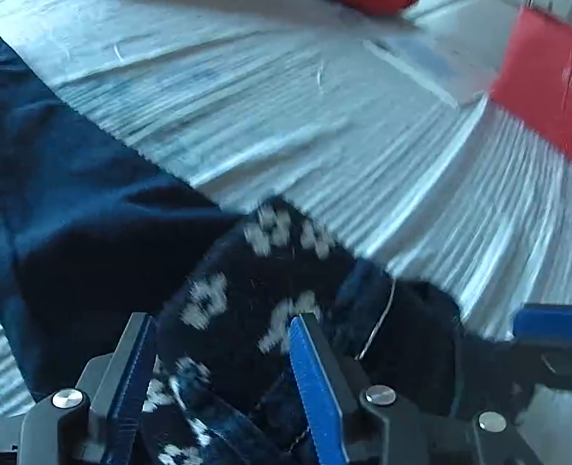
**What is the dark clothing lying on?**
a pale, wrinkled striped sheet

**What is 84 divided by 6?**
14

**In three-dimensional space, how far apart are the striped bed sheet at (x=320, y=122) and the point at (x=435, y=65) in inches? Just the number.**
9.6

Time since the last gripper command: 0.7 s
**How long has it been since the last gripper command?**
0.7 s

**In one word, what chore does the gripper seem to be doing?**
laundry

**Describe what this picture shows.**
Gripper fingers with blue pads are over a pile of dark fabric, some with white flower shapes, on a pale wrinkled sheet, with red objects near the top edge.

